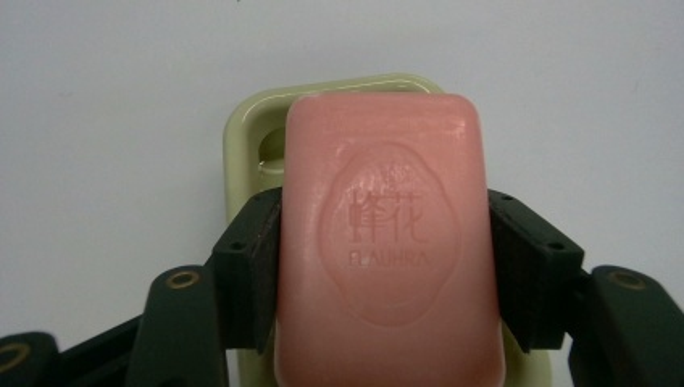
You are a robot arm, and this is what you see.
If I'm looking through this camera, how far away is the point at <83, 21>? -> 18.1 cm
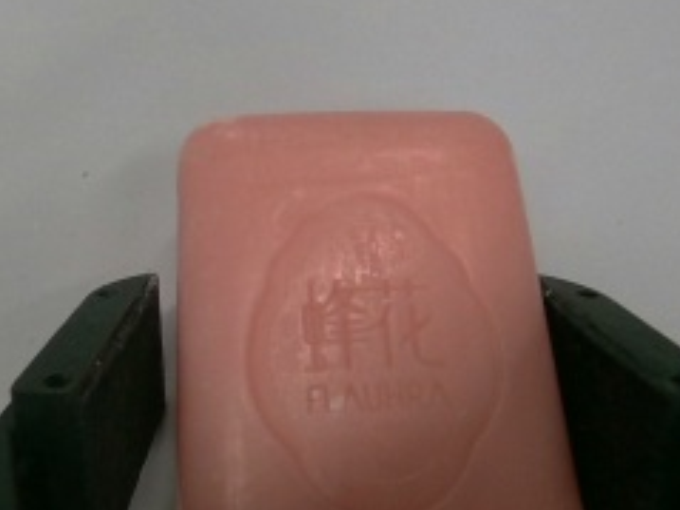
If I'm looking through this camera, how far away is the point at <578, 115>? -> 13.6 cm
